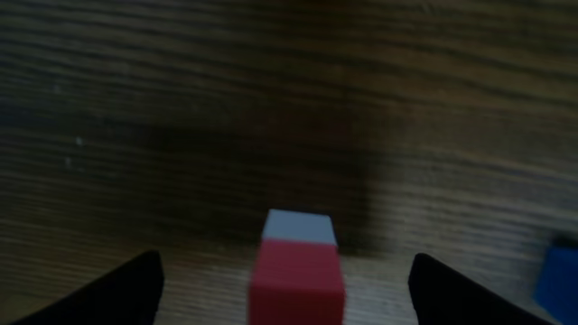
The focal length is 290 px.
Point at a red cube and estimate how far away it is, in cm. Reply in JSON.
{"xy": [297, 287], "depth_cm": 7.1}
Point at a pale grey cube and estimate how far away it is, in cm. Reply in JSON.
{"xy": [300, 227], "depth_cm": 11.0}
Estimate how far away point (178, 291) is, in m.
0.136
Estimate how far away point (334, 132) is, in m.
0.120
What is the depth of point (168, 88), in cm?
12.1
